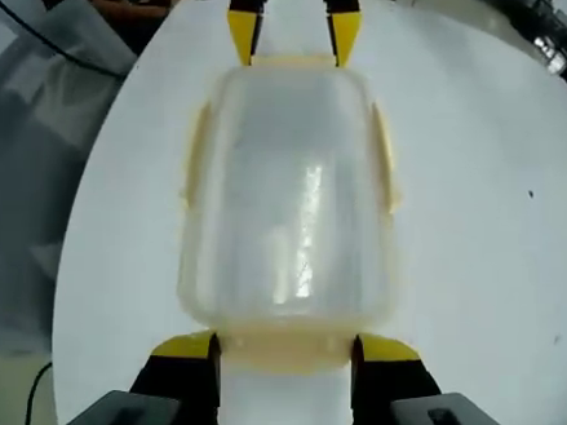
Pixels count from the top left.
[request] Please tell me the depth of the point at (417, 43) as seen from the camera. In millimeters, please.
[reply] Around 379 millimetres.
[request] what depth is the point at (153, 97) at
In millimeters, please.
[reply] Around 305 millimetres.
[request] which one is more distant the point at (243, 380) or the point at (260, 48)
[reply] The point at (260, 48).
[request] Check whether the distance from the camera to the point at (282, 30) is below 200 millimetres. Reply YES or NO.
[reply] NO.
